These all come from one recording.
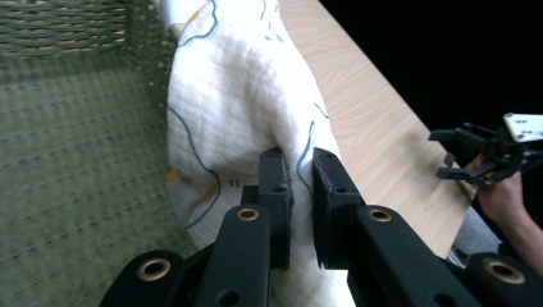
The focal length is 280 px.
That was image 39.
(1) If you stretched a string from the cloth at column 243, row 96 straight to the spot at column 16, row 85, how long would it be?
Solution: 28.1 cm
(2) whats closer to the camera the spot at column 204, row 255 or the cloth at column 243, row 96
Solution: the spot at column 204, row 255
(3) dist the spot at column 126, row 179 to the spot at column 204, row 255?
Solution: 23.8 cm
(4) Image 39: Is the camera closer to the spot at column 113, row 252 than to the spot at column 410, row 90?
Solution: yes
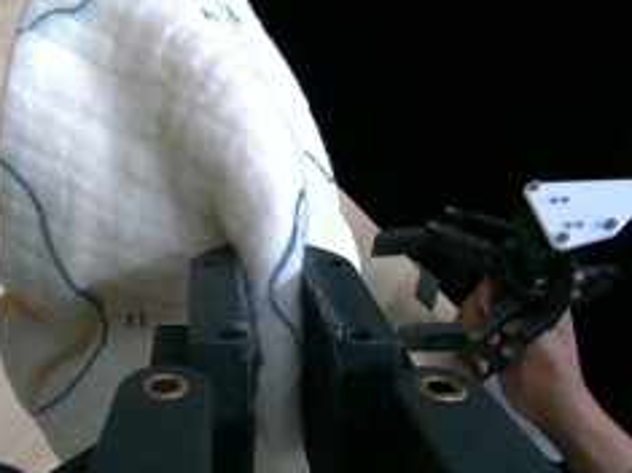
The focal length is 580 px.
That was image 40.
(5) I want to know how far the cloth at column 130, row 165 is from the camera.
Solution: 10.0 cm
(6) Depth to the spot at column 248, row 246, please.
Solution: 9.7 cm
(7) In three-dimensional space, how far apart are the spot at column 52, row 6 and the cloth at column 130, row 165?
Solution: 3.3 cm
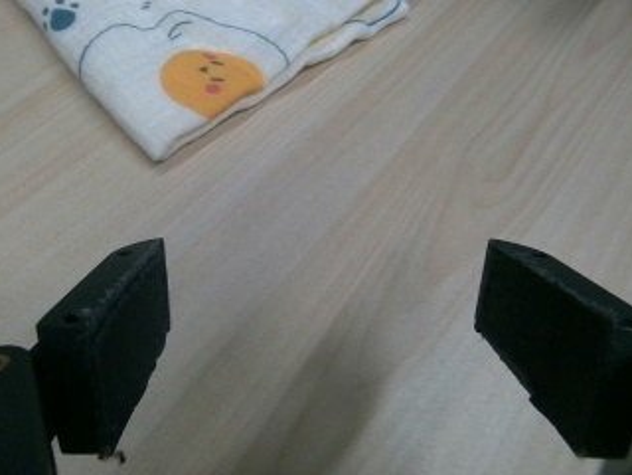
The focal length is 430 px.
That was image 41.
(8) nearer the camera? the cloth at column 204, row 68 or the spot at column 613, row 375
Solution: the spot at column 613, row 375
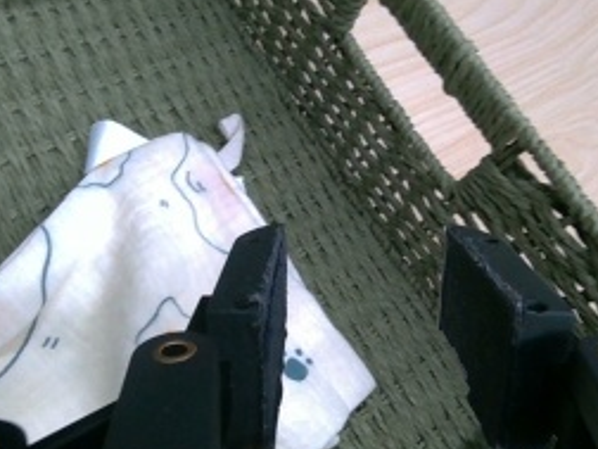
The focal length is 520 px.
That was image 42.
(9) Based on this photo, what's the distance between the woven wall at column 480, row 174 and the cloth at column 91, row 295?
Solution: 15.5 cm
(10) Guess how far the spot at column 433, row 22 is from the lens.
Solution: 18.0 cm
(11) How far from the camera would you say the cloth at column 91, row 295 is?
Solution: 20.0 cm
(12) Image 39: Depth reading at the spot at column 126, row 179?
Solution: 26.8 cm
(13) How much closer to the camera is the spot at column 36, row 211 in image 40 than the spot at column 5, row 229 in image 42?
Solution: 12.5 cm
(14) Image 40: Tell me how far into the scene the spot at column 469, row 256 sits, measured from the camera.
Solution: 44.1 cm
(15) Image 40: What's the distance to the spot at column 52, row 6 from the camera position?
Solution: 10.0 cm
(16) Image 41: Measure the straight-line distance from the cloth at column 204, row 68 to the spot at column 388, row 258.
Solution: 9.7 cm
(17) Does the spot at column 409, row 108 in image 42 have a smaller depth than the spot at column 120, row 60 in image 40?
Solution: no
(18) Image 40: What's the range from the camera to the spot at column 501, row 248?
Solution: 43.4 cm
